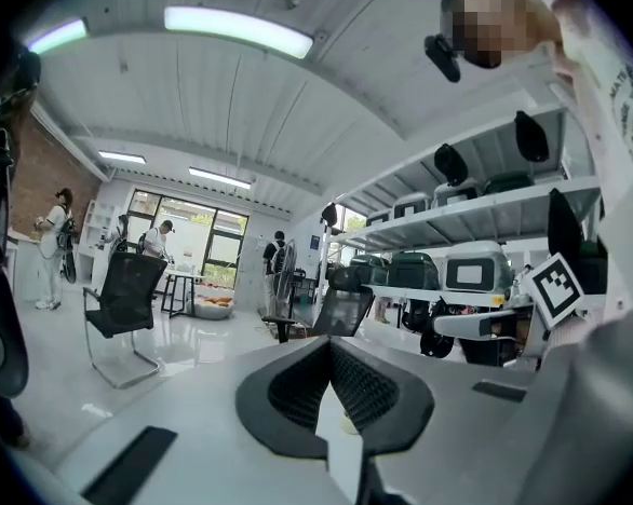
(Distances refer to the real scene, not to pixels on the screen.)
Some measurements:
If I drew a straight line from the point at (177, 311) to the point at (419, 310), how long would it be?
3.68 m
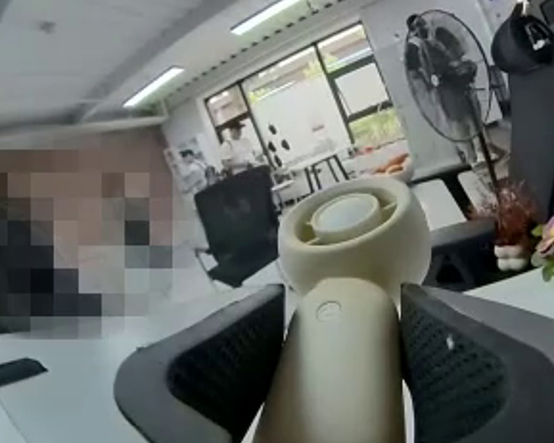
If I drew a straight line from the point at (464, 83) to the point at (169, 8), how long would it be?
2.97 m
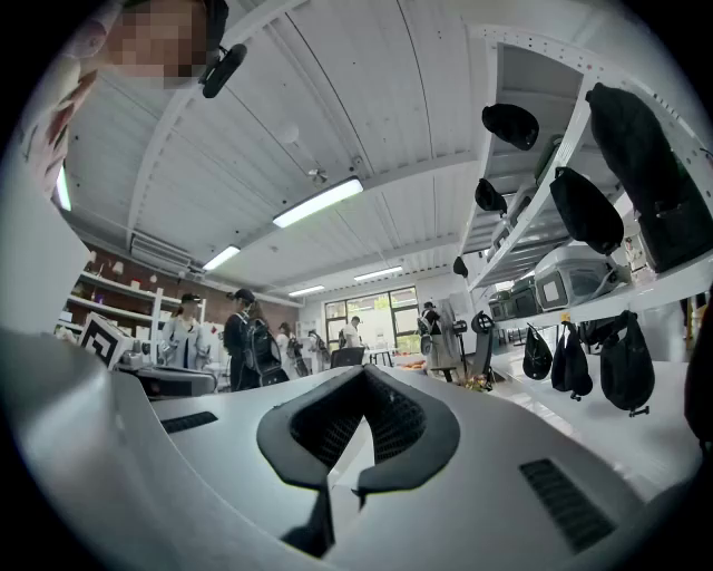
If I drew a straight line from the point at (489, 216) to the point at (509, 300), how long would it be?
0.69 m
